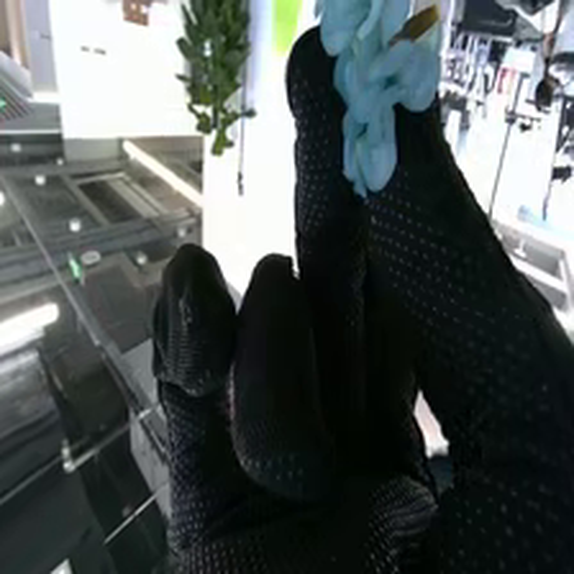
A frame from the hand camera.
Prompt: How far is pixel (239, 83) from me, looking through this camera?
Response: 260.7 centimeters

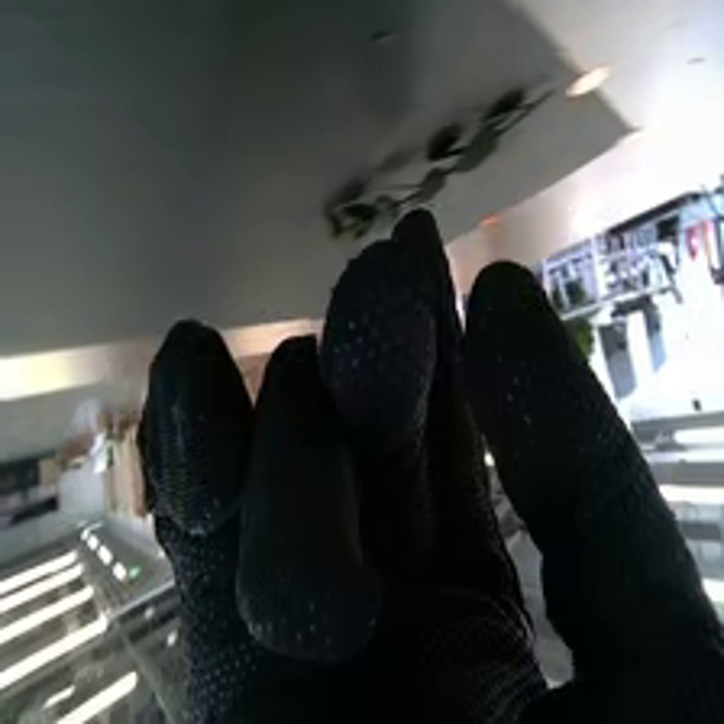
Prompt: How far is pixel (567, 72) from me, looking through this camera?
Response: 14.6 centimeters

